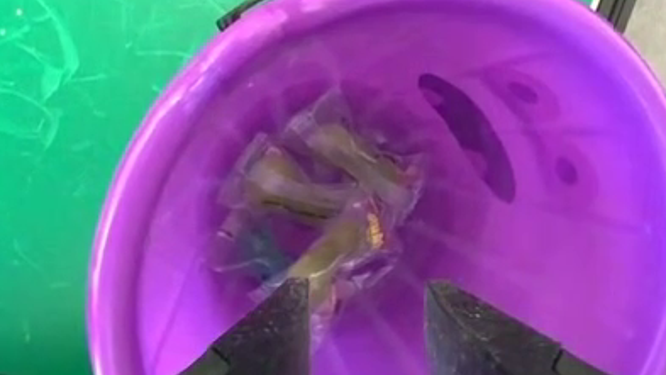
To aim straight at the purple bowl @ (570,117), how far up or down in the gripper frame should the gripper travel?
0.024 meters up
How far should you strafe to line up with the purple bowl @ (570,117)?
0.066 meters right
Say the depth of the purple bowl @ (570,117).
0.167 meters
